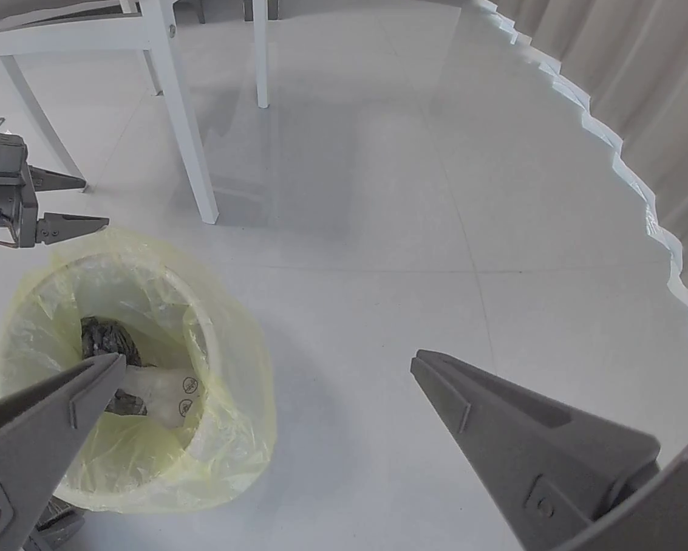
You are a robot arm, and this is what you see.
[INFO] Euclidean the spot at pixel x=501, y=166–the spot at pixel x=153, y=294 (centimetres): 82
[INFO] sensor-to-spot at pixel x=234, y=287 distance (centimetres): 52
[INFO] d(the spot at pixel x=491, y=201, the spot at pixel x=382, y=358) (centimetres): 44
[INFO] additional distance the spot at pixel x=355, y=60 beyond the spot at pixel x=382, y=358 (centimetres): 35
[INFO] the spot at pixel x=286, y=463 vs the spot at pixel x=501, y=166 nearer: spot at pixel x=286, y=463
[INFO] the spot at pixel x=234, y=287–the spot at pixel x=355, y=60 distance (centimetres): 83
